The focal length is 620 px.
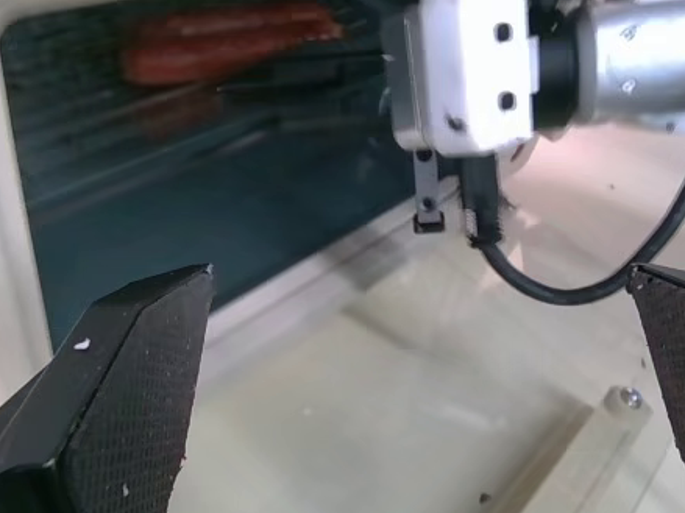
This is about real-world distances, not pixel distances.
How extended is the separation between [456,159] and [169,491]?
0.142 m

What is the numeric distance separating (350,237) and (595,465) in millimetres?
149

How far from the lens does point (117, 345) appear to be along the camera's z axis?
2.86 inches

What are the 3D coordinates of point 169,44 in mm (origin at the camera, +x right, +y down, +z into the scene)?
(-71, -87, 251)

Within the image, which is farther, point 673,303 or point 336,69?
point 336,69

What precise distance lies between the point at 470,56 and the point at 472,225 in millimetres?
56

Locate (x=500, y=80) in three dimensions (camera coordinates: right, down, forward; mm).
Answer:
(47, -52, 178)

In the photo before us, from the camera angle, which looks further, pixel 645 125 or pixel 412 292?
pixel 412 292

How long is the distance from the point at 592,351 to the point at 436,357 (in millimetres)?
87

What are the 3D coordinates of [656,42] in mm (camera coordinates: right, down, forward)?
(108, -74, 204)

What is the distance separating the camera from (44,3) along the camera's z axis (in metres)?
0.108

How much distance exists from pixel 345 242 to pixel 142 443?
22.2 cm

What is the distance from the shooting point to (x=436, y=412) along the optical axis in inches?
10.64

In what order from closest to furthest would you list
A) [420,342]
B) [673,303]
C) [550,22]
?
1. [673,303]
2. [550,22]
3. [420,342]

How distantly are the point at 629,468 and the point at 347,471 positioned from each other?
5.00 inches

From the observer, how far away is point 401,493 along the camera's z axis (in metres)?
0.242

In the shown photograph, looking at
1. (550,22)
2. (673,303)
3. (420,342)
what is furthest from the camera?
(420,342)

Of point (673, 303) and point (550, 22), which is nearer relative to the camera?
point (673, 303)

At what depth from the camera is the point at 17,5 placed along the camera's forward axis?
105mm

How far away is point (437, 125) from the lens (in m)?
0.181

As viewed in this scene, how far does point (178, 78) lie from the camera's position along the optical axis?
254mm

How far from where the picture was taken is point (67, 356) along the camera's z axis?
0.072 metres

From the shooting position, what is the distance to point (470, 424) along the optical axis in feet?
0.883
